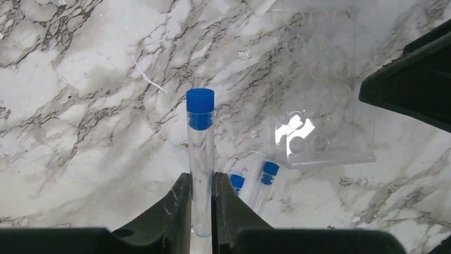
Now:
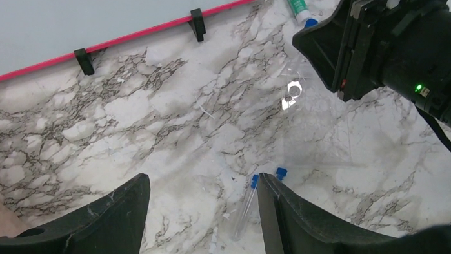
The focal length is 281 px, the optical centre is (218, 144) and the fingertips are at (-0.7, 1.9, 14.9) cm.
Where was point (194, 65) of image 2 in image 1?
out of view
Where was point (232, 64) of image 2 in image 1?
out of view
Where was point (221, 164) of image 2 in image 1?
[183, 162]
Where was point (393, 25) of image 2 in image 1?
out of view
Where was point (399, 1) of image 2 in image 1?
out of view
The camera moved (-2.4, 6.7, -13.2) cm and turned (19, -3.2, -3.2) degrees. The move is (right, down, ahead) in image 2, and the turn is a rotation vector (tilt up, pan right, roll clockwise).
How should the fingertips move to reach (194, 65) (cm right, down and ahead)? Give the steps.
Same point in image 1: out of view, so can't triangulate
Depth ≈ 38.0 cm
Right of the camera = (x − centre x) × depth ÷ focal length = (194 − 218) × 38.0 ÷ 281 = -3.2 cm
Down from the camera = (y − centre y) × depth ÷ focal length = (65 − 144) × 38.0 ÷ 281 = -10.7 cm
From the fingertips = (right, down, depth) − fingertips = (-3.2, -10.7, 38.0) − (-0.7, 1.9, 14.9) = (-2.5, -12.6, 23.1) cm
If I closed now, would that point be between the fingertips? no
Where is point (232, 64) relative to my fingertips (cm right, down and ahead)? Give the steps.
Same point in image 1: out of view, so can't triangulate
Depth ≈ 38.4 cm
Right of the camera = (x − centre x) × depth ÷ focal length = (232 − 218) × 38.4 ÷ 281 = 1.9 cm
Down from the camera = (y − centre y) × depth ÷ focal length = (64 − 144) × 38.4 ÷ 281 = -10.9 cm
From the fingertips = (right, down, depth) − fingertips = (1.9, -10.9, 38.4) − (-0.7, 1.9, 14.9) = (2.6, -12.8, 23.5) cm
If I closed now, would that point be between the fingertips? no
